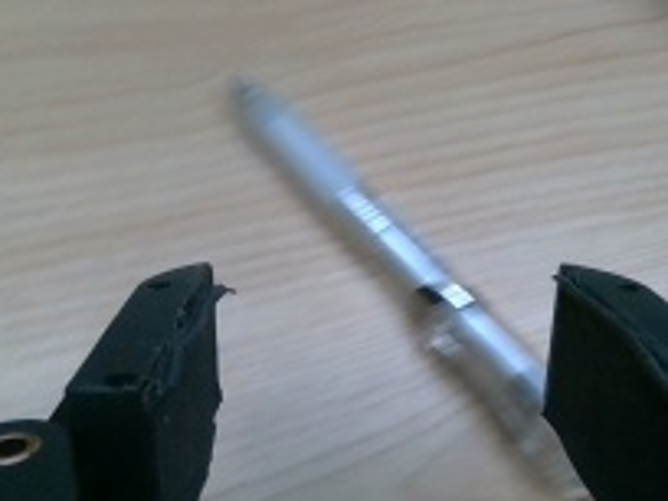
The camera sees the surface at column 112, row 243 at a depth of 16.9 cm.
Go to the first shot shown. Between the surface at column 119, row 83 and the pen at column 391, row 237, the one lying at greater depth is the surface at column 119, row 83.
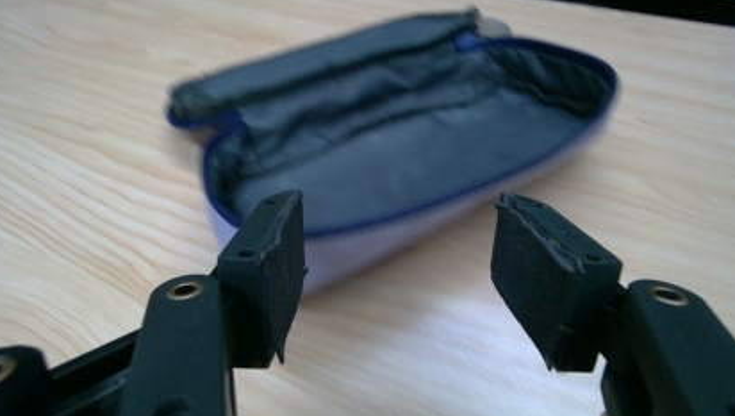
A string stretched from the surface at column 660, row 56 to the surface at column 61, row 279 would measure 44.2 cm.
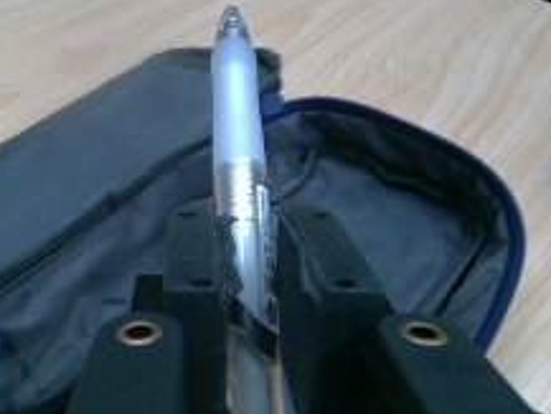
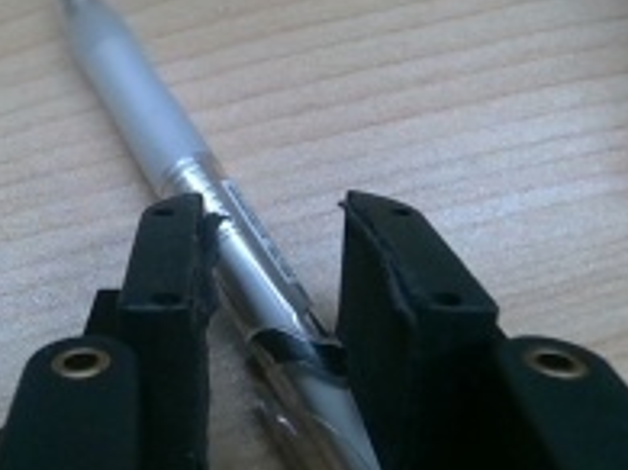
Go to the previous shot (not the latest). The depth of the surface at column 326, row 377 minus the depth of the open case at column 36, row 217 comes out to -12.4 cm.
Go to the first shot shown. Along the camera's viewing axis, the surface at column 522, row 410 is 14.5 cm out.
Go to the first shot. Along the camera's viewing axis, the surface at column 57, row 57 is 20.8 cm out.
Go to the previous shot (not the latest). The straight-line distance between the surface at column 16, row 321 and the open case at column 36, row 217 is 4.3 cm.
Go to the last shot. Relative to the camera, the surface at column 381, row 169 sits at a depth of 13.1 cm.
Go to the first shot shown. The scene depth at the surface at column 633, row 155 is 20.4 cm.
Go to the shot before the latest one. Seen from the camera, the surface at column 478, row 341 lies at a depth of 18.8 cm.
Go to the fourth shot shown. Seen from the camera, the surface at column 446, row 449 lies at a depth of 7.7 cm.
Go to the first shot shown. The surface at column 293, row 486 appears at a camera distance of 13.7 cm.
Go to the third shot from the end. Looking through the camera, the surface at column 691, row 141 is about 24.8 cm away.
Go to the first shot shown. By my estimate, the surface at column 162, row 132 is 19.2 cm from the camera.
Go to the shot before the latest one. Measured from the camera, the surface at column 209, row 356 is 7.7 cm away.
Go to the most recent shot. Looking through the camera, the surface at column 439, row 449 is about 7.7 cm away.
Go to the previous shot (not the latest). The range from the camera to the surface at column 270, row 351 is 9.4 cm.
